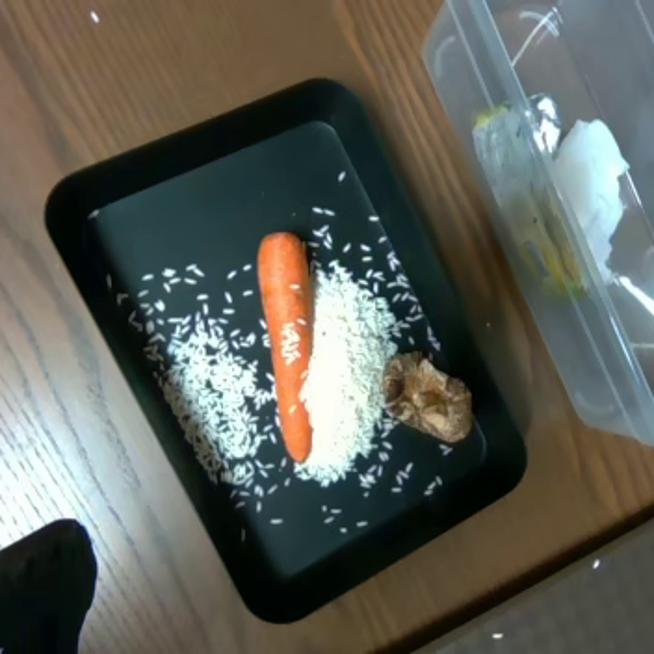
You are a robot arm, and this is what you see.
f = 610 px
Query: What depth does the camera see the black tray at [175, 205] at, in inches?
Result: approximately 14.3 in
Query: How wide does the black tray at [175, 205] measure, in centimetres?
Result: approximately 19.7 cm
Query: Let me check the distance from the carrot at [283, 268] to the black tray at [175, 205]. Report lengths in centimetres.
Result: approximately 7.8 cm
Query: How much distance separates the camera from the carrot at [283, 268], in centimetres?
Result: approximately 35.3 cm
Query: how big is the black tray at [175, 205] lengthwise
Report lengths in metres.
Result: approximately 0.285 m
